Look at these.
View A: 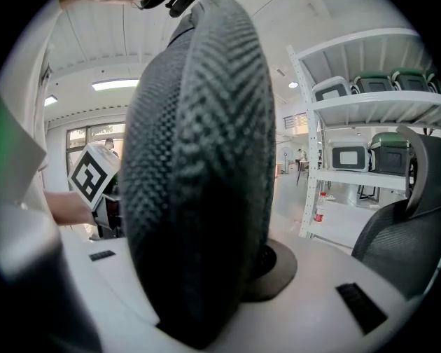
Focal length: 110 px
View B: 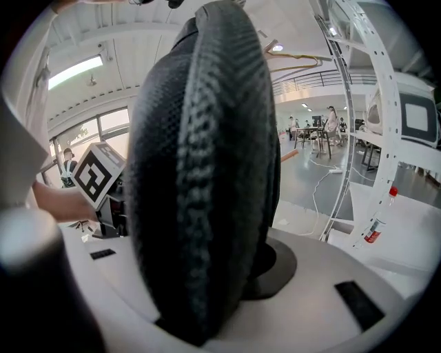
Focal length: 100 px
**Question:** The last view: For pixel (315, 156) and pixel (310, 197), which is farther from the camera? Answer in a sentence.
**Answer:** I think pixel (315, 156).

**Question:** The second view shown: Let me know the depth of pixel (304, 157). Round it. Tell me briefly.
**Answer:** Looks like 7 feet.

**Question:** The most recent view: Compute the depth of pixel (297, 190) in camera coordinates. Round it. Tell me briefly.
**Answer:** Looks like 4 feet.

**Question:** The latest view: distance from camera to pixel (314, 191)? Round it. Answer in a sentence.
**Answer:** That's 3 feet.

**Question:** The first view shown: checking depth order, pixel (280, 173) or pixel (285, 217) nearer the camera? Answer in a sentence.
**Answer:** Pretty sure it's pixel (285, 217).

